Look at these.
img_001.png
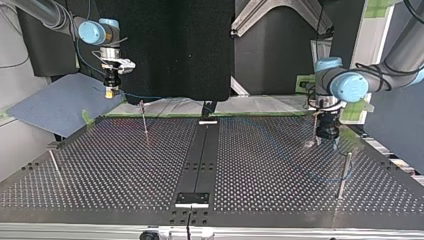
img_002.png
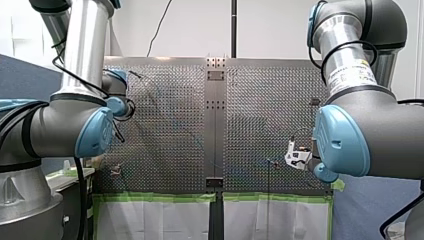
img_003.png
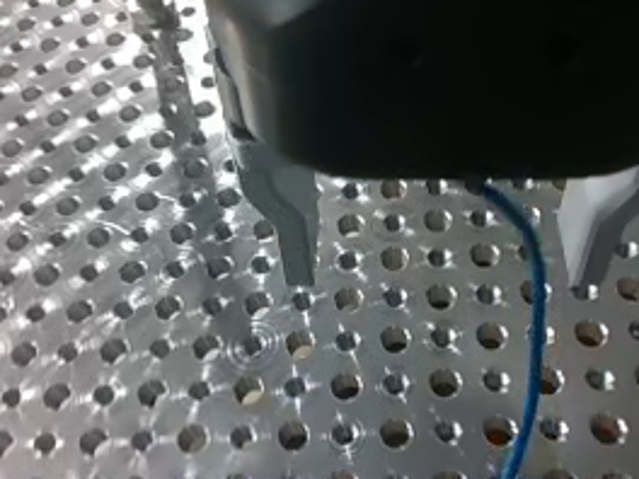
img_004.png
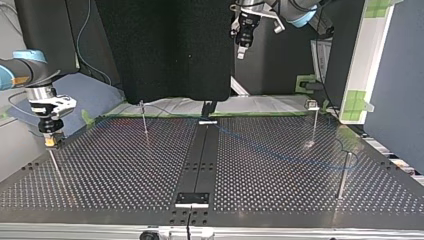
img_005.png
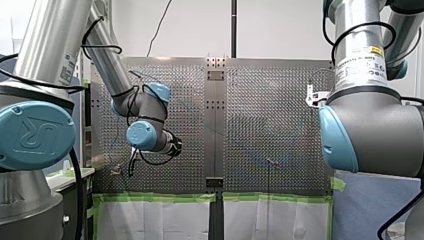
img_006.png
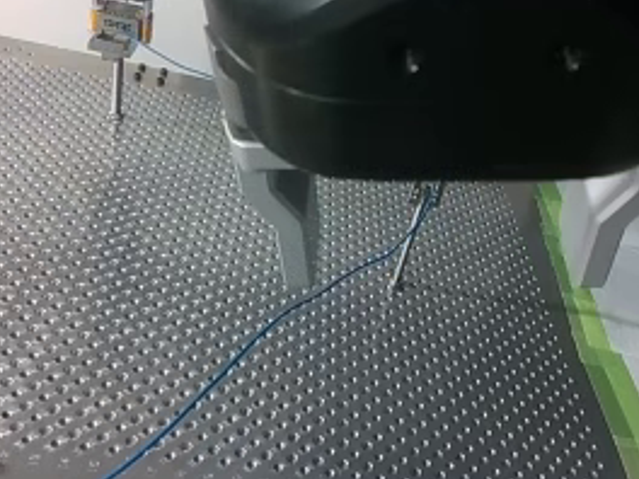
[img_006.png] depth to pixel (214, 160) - 90 cm
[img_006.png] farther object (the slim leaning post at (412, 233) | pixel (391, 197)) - pixel (391, 197)
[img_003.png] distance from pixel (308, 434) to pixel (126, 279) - 8 cm
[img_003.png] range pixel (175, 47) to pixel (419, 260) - 14 cm
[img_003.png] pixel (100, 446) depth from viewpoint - 21 cm
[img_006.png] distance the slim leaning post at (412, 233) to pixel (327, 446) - 24 cm
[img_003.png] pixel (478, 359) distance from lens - 21 cm
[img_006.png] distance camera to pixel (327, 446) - 59 cm
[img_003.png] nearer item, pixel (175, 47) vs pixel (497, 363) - pixel (497, 363)
